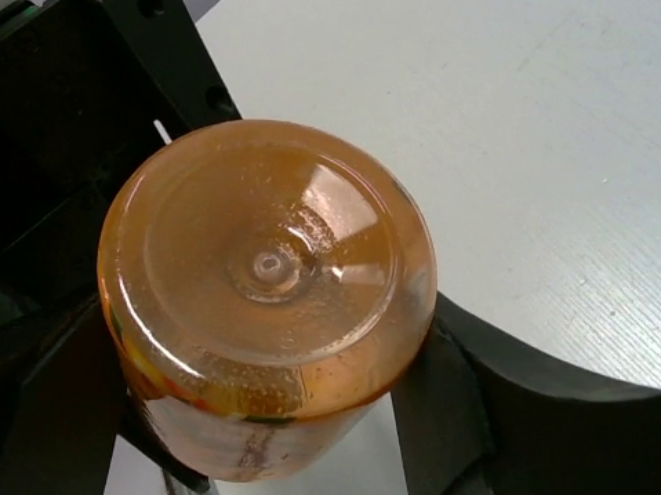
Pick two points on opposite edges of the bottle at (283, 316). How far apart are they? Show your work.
True size: about 6.3 cm
Edges: (138, 171), (370, 403)
Size in the image = sqrt((370 - 138)^2 + (403 - 171)^2) = 328 px
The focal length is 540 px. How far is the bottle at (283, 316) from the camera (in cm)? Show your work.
Depth = focal length * true size / size in the image = 540 * 6.3 / 328 = 10.4 cm
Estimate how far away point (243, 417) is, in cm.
8.6
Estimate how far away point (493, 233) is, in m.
0.379
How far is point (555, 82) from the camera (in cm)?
40.4
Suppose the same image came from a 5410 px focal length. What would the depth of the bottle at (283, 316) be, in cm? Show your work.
Depth = focal length * true size / size in the image = 5410 * 6.3 / 328 = 103.9 cm
